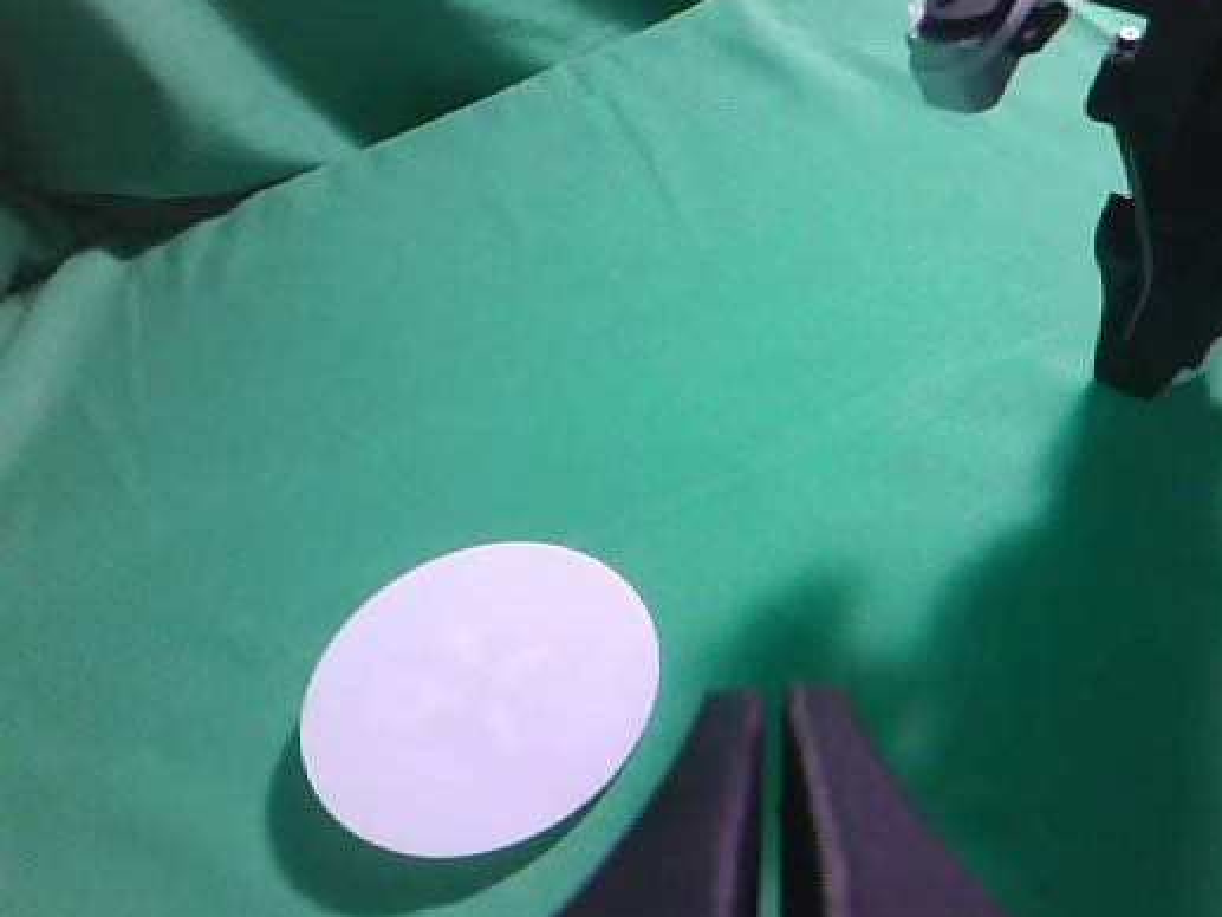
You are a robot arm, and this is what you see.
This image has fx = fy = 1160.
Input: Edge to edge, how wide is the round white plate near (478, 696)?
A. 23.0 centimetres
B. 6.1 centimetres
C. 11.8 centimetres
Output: C. 11.8 centimetres
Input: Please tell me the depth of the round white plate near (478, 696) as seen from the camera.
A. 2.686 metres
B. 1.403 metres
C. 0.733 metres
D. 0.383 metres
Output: D. 0.383 metres
